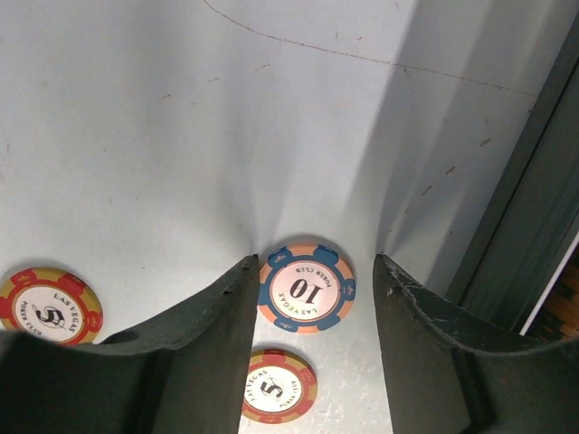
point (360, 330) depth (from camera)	16.2 cm
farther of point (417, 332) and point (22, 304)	Point (22, 304)
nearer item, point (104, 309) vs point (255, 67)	Point (255, 67)
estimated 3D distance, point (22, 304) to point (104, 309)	3.1 cm
